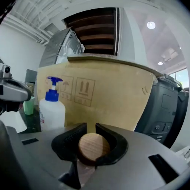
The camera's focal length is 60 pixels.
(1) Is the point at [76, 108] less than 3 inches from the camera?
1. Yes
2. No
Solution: 2.
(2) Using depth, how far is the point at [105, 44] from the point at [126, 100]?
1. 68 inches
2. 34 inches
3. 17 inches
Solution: 1.
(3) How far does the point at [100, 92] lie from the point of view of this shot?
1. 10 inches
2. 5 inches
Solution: 2.
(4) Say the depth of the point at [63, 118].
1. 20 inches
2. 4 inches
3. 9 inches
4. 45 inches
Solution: 2.
